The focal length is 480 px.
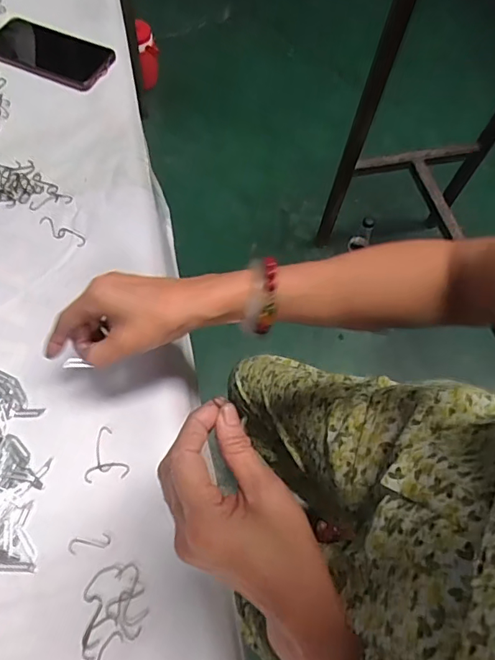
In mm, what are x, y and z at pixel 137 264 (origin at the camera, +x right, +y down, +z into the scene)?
(-119, -72, 517)

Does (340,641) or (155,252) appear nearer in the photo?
(340,641)

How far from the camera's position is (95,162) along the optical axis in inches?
21.86

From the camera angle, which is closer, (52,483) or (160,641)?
(160,641)

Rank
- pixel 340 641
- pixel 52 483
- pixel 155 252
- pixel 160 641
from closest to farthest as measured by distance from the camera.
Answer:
pixel 340 641 → pixel 160 641 → pixel 52 483 → pixel 155 252

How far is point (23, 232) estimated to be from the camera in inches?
20.23

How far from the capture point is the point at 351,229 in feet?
6.034

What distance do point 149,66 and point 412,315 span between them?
164.5 centimetres

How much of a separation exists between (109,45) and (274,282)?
486 mm

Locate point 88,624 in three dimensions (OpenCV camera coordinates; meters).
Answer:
(-0.120, 0.221, 0.373)

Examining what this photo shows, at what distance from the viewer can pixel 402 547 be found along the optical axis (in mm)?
399

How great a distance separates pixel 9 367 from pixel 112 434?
12.0 centimetres

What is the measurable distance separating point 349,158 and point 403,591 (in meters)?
1.126

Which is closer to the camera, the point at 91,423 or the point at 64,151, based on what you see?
the point at 91,423

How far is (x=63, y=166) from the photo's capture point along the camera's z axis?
549 mm

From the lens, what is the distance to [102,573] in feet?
1.266

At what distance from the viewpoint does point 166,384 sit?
448 millimetres

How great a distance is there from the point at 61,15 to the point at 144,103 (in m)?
1.262

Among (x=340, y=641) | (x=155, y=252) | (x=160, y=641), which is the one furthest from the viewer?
(x=155, y=252)

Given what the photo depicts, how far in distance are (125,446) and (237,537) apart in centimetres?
20.0

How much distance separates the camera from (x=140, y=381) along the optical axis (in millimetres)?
449

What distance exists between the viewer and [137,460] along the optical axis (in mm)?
420

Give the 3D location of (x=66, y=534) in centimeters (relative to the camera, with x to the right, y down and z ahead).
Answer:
(-14.7, 16.5, 39.6)
